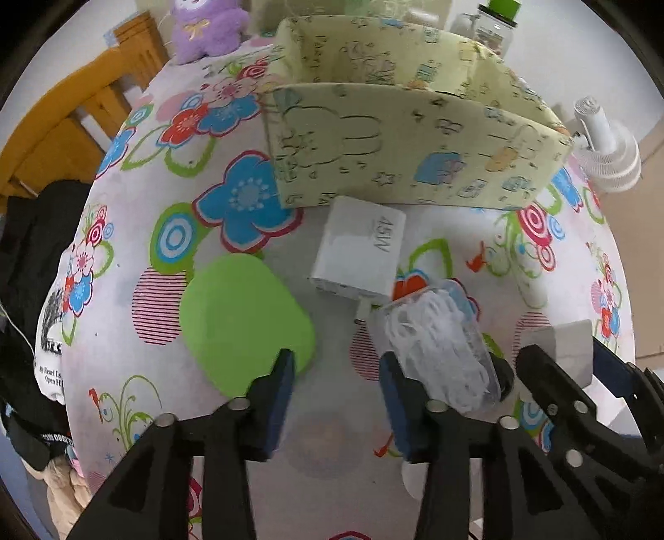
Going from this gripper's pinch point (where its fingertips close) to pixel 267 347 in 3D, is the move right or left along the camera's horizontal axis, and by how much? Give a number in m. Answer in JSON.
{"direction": "left", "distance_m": 0.039}

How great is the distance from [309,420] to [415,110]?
173 millimetres

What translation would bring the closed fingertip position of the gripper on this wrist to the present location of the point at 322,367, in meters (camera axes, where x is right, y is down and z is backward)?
(-0.007, 0.011, -0.016)

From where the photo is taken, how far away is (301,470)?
129mm

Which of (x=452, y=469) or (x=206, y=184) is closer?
(x=452, y=469)

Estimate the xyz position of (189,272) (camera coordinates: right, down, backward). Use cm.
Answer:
(-10.1, -1.2, -15.7)

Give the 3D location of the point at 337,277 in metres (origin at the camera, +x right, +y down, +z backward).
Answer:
(0.001, -0.007, -0.134)

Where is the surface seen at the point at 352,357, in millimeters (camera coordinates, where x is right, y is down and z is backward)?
(11, 41, -149)

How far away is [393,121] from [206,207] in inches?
5.73

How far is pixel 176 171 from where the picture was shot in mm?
178

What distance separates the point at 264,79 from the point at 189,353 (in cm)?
30.2

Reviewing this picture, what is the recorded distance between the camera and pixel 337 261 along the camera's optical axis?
0.14m

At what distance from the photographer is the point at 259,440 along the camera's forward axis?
0.06m

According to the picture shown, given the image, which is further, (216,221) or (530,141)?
(216,221)

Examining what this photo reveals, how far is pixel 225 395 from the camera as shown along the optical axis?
135 mm

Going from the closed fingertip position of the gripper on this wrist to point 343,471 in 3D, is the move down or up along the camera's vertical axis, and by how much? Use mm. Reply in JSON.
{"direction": "down", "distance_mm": 78}

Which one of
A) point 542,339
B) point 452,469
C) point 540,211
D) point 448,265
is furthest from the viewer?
point 540,211

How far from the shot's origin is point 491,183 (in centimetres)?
13.9

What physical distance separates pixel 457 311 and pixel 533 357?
0.193 ft

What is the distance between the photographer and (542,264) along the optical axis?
0.17 m

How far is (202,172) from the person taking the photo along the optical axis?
7.00 inches

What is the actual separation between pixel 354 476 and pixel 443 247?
16.7cm

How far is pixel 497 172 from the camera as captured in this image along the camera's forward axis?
0.13 m

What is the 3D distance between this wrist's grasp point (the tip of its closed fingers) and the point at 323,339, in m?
0.02

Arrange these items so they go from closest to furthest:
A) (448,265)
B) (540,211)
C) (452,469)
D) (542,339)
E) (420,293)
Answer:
(452,469) < (542,339) < (420,293) < (448,265) < (540,211)

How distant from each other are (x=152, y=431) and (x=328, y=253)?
11.7 cm
